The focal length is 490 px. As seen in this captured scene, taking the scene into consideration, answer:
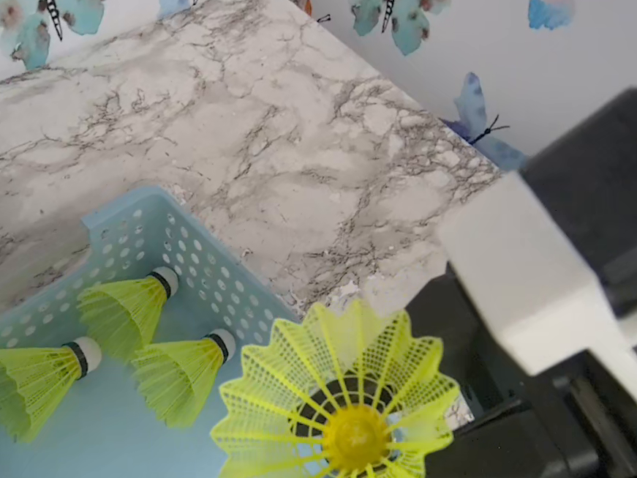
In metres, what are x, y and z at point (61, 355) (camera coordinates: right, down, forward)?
(-0.182, 0.077, 0.319)

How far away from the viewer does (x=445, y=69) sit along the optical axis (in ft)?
2.37

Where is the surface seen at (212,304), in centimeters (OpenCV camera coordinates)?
(-9.0, 5.3, 39.9)

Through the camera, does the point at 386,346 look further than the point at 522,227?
Yes

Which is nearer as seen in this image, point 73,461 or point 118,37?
point 73,461

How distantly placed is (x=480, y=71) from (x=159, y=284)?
1.666ft

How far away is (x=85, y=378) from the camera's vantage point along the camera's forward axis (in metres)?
0.35

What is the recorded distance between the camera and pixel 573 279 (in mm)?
99

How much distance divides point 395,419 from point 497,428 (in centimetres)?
3.2

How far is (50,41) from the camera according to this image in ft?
1.71

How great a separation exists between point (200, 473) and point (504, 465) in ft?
0.83

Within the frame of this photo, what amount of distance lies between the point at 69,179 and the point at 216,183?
0.14m

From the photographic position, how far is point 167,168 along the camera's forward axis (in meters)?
0.50

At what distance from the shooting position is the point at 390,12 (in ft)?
2.41

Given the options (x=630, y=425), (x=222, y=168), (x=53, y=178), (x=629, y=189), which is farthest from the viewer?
(x=222, y=168)

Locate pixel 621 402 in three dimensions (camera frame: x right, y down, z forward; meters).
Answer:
(0.089, 0.047, 0.156)

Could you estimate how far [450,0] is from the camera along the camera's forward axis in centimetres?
68.2

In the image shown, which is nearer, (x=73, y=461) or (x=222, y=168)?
(x=73, y=461)

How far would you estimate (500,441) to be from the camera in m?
0.15

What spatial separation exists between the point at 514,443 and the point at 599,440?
25 mm

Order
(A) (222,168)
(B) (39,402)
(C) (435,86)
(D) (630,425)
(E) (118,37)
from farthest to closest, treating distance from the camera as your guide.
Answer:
(C) (435,86) → (E) (118,37) → (A) (222,168) → (B) (39,402) → (D) (630,425)

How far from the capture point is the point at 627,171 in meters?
0.10

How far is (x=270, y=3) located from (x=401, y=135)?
10.41 inches
